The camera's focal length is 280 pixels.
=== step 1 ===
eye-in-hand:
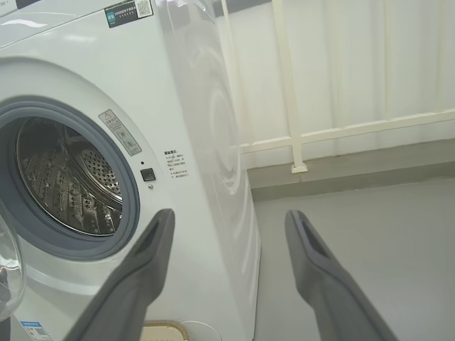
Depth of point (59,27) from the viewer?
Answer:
401 millimeters
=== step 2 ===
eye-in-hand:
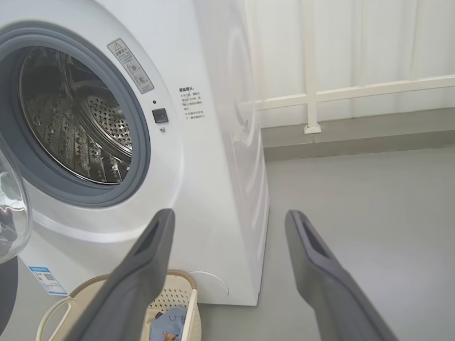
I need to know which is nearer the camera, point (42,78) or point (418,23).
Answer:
Point (42,78)
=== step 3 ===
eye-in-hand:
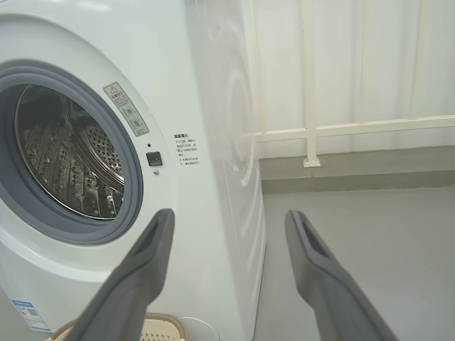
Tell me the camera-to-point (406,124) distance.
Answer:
1202 millimeters
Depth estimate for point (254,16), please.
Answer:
1230 millimeters
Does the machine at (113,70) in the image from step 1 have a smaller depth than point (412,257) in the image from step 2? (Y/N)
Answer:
Y
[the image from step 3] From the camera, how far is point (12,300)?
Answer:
653 millimeters
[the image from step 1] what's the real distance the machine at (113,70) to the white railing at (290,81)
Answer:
973 millimeters
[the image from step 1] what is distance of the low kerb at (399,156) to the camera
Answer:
1276 millimeters
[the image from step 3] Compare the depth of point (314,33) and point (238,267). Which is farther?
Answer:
Point (314,33)
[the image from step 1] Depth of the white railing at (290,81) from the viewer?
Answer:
1249 millimeters
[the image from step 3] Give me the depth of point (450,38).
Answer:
1084 millimeters
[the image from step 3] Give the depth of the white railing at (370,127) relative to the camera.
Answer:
1229 millimeters
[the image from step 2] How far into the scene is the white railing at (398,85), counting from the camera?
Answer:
1214 millimeters
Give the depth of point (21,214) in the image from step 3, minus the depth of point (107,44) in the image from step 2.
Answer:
131 millimeters
